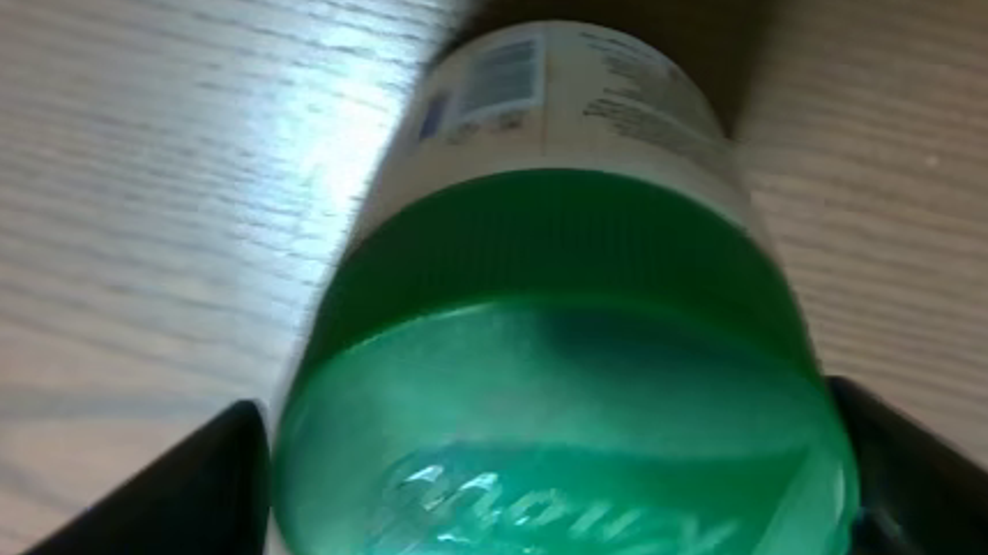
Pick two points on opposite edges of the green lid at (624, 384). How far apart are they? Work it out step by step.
Physical span ≈ 5.2 cm
Edges: (295, 384), (821, 384)
Span in the image = 821 - 295 = 526 px
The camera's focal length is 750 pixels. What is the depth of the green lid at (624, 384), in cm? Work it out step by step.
Distance from the camera = focal length · physical span / span in the image = 750 · 5.2 / 526 = 7.4 cm
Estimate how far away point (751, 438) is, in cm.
7.4
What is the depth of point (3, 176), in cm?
16.1
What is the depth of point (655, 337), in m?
0.071
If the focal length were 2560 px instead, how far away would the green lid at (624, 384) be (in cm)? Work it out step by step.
Distance from the camera = focal length · physical span / span in the image = 2560 · 5.2 / 526 = 25.3 cm
